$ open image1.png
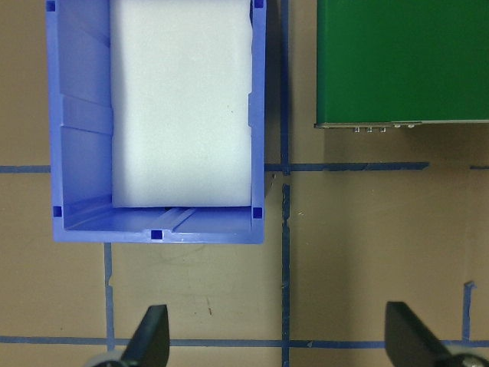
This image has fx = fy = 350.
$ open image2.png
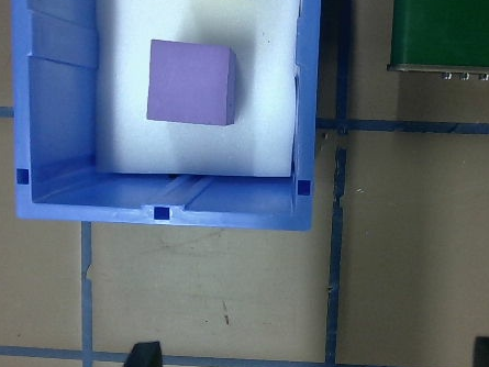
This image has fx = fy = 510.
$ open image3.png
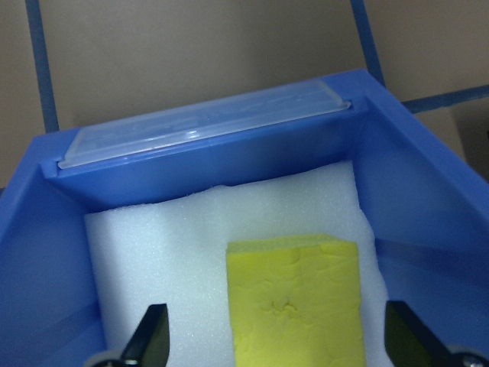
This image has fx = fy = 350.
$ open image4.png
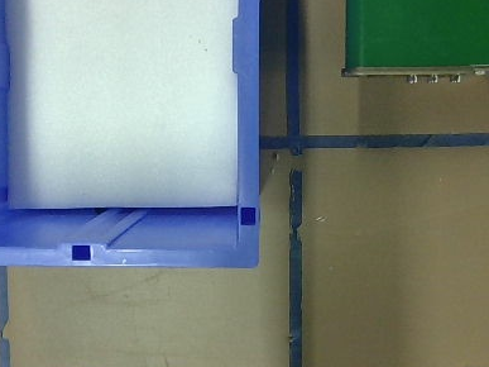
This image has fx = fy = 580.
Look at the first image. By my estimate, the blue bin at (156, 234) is 0.324 m from the camera.
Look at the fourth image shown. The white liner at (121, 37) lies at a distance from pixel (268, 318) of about 0.246 m.
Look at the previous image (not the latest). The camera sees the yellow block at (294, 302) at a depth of 0.160 m.
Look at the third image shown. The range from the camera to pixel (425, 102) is 0.258 m.
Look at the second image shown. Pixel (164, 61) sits 0.377 m from the camera.
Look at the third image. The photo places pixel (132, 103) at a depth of 0.257 m.
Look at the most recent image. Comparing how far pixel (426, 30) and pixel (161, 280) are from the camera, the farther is pixel (161, 280).
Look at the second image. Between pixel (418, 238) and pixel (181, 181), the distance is 0.223 m.
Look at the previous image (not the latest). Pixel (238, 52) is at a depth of 0.260 m.
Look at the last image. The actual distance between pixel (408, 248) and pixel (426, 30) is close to 0.171 m.
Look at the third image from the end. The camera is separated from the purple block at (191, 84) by 0.378 m.
